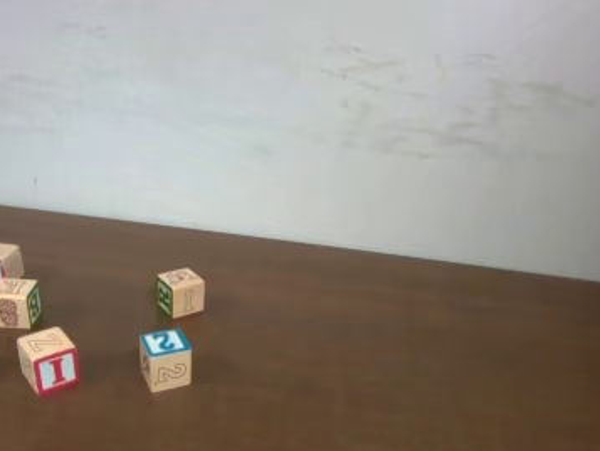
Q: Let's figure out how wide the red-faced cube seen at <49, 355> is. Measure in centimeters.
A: 3.5 cm
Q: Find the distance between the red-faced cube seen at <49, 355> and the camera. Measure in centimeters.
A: 36.1 cm
